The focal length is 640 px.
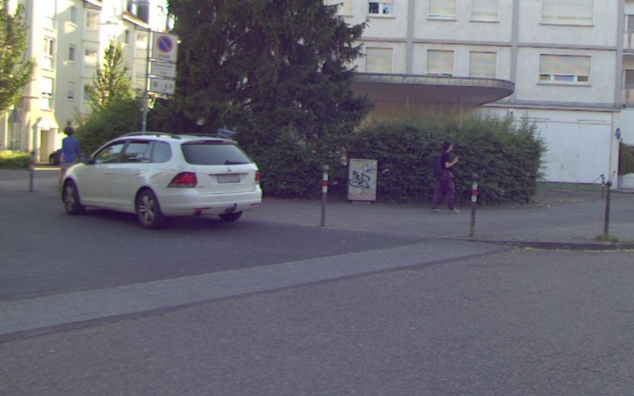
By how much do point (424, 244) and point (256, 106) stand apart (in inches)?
340

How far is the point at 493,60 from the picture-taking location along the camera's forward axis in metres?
31.3

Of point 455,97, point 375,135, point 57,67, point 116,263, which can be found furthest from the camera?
point 57,67

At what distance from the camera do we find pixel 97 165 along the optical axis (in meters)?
11.7

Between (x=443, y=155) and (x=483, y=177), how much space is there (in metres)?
2.90

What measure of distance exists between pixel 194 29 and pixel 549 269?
39.1ft

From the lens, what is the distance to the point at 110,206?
12.6 meters

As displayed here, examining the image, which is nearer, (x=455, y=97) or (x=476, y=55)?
(x=455, y=97)

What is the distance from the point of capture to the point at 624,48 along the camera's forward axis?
3233 centimetres

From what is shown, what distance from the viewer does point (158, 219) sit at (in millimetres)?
10961

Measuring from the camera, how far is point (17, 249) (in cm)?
848

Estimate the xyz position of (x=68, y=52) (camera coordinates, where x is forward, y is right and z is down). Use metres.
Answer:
(50.66, -18.45, -10.60)

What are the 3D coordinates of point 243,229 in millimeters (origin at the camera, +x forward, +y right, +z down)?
(10219, -1105, 459)

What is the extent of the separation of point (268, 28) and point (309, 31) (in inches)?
49.6

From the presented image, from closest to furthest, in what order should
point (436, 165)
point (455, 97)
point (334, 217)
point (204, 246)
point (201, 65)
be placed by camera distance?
point (204, 246), point (334, 217), point (436, 165), point (201, 65), point (455, 97)

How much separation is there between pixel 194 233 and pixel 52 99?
140ft

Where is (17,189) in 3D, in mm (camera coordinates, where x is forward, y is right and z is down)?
(16569, -7099, -217)

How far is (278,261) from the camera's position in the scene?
812 centimetres

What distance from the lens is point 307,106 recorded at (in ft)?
54.5

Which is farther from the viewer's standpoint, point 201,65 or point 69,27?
point 69,27

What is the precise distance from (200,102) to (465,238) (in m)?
8.80

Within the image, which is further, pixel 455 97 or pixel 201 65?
pixel 455 97

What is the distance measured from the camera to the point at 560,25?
100 ft
